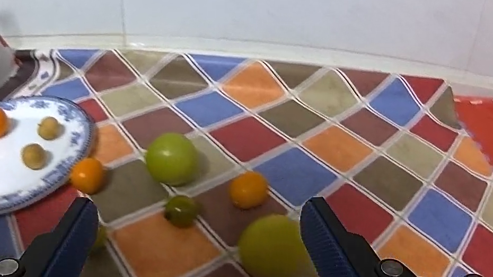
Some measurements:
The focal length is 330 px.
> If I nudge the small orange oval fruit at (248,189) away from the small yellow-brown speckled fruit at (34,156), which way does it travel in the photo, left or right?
right
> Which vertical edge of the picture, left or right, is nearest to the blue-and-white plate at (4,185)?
left
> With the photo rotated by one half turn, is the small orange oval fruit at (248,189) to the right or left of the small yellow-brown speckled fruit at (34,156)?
left
